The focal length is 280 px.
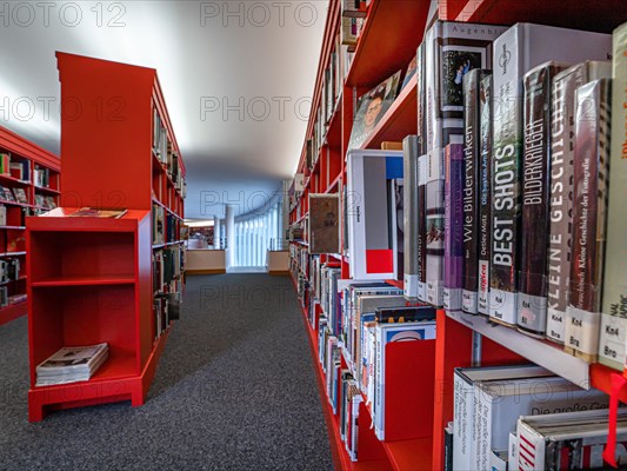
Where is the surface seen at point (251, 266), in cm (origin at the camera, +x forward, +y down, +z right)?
(994, 110, -218)

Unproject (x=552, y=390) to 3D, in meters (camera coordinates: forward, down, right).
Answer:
(0.43, 0.23, 0.36)

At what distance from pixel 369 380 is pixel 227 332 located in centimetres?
252

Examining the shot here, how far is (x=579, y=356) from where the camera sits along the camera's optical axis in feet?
0.88

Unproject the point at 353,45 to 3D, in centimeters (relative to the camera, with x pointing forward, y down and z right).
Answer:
(113, -76, 16)

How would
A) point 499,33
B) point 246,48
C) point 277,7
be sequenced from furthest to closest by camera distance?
point 246,48, point 277,7, point 499,33

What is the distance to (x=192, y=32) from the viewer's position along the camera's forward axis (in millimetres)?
2205

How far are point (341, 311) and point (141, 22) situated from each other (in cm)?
247

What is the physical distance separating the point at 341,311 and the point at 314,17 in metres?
2.13

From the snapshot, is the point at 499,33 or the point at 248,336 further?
the point at 248,336

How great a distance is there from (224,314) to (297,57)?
3.02 metres

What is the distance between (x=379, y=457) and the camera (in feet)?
3.67

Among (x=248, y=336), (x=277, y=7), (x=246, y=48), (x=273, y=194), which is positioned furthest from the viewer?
(x=273, y=194)

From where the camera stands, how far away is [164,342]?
102 inches

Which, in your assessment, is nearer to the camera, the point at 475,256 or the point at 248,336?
the point at 475,256

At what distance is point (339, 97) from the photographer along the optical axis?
1.38m

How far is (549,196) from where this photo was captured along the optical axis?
0.30 m

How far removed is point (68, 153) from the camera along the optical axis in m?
1.83

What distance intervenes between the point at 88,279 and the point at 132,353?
66 centimetres

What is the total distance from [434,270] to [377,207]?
1.02ft

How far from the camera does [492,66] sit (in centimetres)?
40

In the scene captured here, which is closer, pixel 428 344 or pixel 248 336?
pixel 428 344

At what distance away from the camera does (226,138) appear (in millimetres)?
4444
